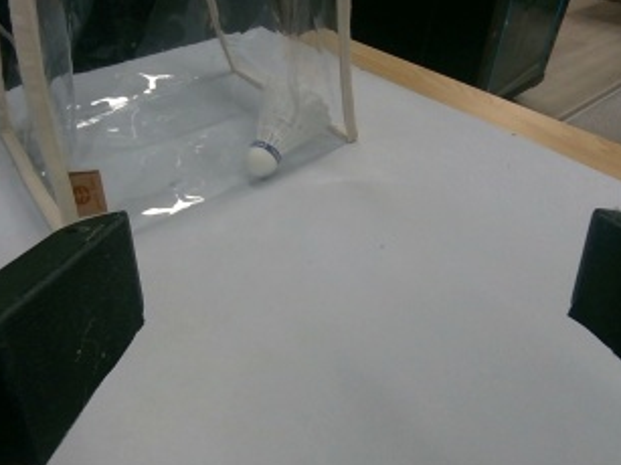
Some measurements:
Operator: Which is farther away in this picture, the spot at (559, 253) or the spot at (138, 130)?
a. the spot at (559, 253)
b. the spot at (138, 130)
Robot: b.
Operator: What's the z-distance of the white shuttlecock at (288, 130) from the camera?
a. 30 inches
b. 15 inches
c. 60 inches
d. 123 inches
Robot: b.
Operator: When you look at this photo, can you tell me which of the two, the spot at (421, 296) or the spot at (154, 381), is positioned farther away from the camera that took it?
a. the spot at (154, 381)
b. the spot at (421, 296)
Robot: b.
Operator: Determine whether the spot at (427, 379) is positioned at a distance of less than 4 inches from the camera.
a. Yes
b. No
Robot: b.
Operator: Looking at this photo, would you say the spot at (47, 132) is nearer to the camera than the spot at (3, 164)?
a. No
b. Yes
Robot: b.
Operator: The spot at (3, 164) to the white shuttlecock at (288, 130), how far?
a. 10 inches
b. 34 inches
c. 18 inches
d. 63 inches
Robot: a.
